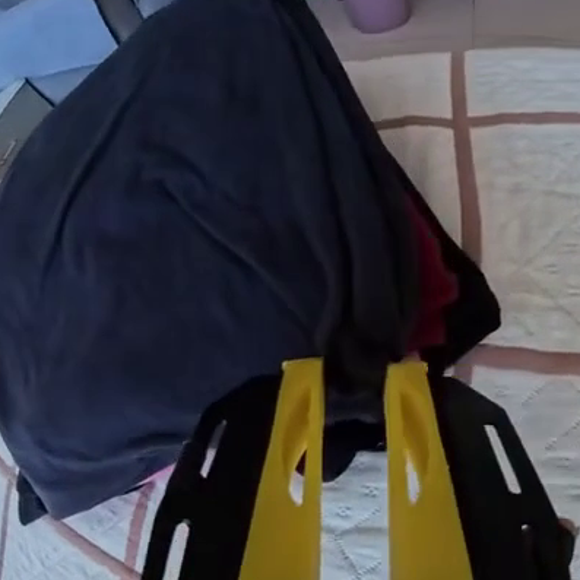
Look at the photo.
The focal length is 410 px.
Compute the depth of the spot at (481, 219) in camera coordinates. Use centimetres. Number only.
24.5
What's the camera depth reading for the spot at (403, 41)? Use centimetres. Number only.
127.4
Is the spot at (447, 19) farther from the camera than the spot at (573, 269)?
yes
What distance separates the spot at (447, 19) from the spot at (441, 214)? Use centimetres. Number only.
144.1
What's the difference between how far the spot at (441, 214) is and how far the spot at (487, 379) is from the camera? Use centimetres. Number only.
5.9
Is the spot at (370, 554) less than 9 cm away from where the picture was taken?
no
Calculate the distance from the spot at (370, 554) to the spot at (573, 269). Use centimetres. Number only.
20.1
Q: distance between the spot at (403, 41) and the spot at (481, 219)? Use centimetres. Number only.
134.1
